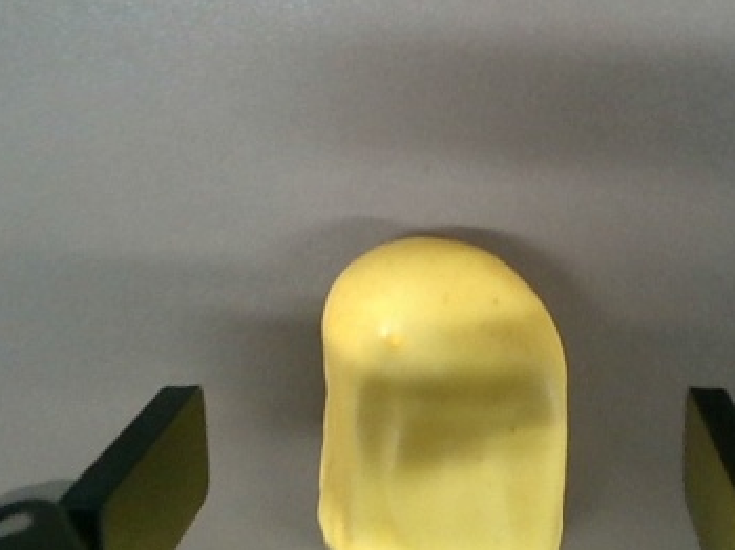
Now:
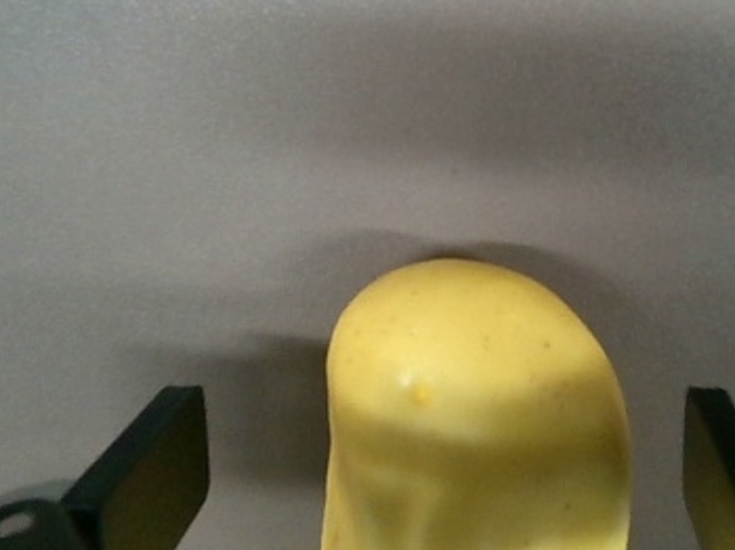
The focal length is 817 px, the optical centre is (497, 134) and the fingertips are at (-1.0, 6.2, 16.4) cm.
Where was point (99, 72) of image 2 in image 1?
[134, 90]
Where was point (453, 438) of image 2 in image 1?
[421, 378]
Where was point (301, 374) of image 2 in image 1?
[301, 333]
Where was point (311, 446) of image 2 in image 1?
[312, 395]
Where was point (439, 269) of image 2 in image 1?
[412, 244]
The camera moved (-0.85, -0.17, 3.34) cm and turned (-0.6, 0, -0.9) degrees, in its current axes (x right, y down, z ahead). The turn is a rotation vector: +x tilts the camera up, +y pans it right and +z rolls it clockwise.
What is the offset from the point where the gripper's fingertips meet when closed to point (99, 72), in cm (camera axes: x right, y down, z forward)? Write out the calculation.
Match in image 1: (134, 90)
Lens distortion: small
Without the rotation = (134, 90) rotated by (0.6, 0, 0.9) degrees = (135, 76)
Shift in x = 135 - 99 = 36 px
Pixels from centre = 135 - 497 = -362 px
Depth = (focal length · move right - pixels from centre · move ahead) / shift = (817 · (-0.85) - (-362) · 3.34) / 36 = (-694.45 - (-1209.08)) / 36 = 514.63 / 36 = 14.3 cm
Right of the camera = (x - centre x) · depth / focal length = (99 - 497) · 14.3 / 817 = -7.0 cm
Down from the camera = (y - centre y) · depth / focal length = (72 - 134) · 14.3 / 817 = -1.1 cm
From the fingertips = (right, down, depth) - fingertips = (-7.0, -1.1, 14.3) - (-1.0, 6.2, 16.4) = (-6.0, -7.3, -2.1) cm
Is that point where the fingertips would close? no
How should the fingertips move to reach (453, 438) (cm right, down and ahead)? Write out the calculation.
Match in image 1: (421, 378)
Lens distortion: small
Without the rotation = (421, 378) rotated by (0.6, 0, 0.9) degrees = (417, 367)
Shift in y = 367 - 438 = -71 px
Pixels from centre = 367 - 134 = 233 px
Depth = (focal length · move down - pixels from centre · move ahead) / shift = (817 · (-0.17) - 233 · 3.34) / (-71) = (-138.89 - 778.22) / (-71) = -917.11 / (-71) = 12.9 cm
Right of the camera = (x - centre x) · depth / focal length = (453 - 497) · 12.9 / 817 = -0.7 cm
Down from the camera = (y - centre y) · depth / focal length = (438 - 134) · 12.9 / 817 = 4.8 cm
From the fingertips = (right, down, depth) - fingertips = (-0.7, 4.8, 12.9) - (-1.0, 6.2, 16.4) = (0.3, -1.4, -3.5) cm
Is that point where the fingertips would close? maybe
